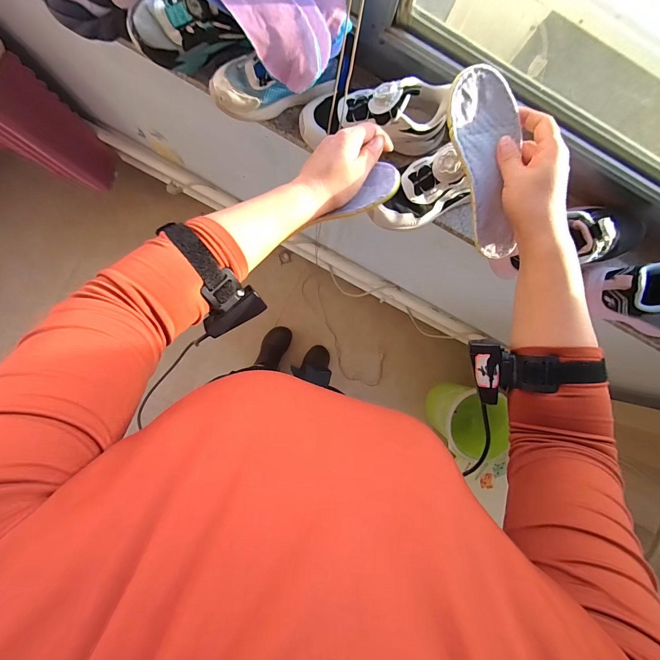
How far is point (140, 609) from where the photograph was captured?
0.396ft

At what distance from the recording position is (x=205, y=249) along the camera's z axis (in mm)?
298

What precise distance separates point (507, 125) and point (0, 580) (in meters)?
0.491

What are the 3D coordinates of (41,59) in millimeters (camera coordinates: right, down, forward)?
(-657, -616, 756)

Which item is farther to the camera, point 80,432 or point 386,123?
point 386,123

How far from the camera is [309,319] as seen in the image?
4.442ft

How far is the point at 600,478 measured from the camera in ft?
0.870

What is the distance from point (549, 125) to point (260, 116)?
1.170 ft

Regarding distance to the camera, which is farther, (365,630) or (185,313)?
(185,313)

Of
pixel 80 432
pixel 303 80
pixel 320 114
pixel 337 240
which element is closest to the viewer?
pixel 80 432

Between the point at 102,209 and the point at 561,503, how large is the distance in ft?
5.666

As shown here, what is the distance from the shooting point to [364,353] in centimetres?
135.8

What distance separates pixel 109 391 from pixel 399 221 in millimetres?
398

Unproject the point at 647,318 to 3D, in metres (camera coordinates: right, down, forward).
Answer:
(0.469, -0.017, 0.487)

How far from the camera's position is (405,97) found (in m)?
0.400

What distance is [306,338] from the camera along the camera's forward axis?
1.350m

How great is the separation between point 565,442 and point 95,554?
0.344 m

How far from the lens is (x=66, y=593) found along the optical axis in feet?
0.395

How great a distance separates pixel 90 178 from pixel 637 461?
1806 millimetres

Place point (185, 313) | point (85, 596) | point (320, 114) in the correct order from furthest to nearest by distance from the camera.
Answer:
point (320, 114), point (185, 313), point (85, 596)

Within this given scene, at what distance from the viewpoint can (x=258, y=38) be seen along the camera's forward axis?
14.66 inches

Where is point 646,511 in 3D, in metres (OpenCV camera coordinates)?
(0.727, 0.416, 0.757)

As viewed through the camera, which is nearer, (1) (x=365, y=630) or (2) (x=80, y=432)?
(1) (x=365, y=630)
